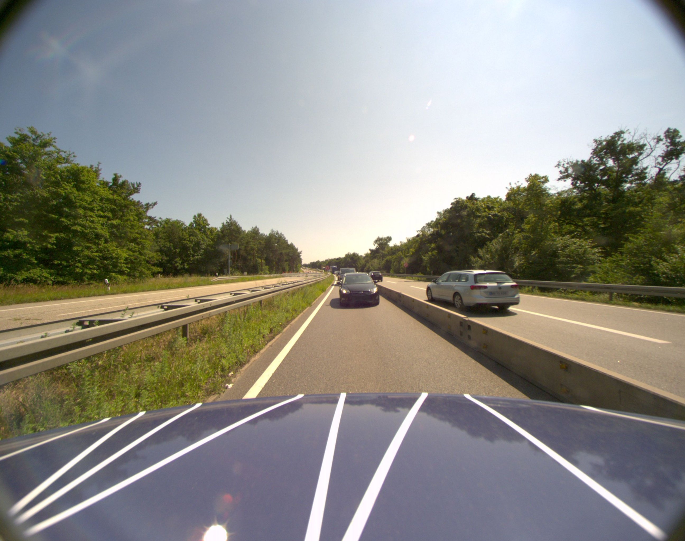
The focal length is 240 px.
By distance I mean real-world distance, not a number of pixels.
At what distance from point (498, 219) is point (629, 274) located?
2028 centimetres

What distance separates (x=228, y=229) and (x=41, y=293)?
50967 millimetres

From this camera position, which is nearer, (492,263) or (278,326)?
(278,326)

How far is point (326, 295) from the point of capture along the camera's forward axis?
17.0 metres

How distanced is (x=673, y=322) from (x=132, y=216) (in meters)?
33.3

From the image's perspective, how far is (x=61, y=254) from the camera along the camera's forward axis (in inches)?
682

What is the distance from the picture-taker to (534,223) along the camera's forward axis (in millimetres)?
20261

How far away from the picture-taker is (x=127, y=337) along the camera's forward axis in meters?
2.90

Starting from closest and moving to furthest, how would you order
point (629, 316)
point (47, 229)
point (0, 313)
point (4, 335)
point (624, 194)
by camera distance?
point (4, 335), point (629, 316), point (0, 313), point (47, 229), point (624, 194)

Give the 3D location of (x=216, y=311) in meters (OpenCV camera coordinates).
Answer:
(-2.60, 0.78, 4.90)

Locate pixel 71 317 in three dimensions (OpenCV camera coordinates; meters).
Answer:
(-8.69, 1.40, 7.67)

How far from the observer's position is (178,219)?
3131 inches

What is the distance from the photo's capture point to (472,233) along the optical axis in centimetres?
3434

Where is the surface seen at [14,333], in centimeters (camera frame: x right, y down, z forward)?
(-767, 140, 560)

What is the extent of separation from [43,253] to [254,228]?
56843 mm

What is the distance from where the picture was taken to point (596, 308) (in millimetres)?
9202

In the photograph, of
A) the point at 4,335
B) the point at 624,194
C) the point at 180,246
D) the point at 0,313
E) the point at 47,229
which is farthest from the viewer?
the point at 180,246

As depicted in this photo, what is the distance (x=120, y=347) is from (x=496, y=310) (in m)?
7.77

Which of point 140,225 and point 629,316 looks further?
point 140,225

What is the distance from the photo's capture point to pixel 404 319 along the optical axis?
26.5 ft

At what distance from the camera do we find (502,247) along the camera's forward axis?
21312 millimetres

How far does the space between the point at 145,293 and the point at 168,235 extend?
4715cm

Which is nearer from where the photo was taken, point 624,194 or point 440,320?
point 440,320
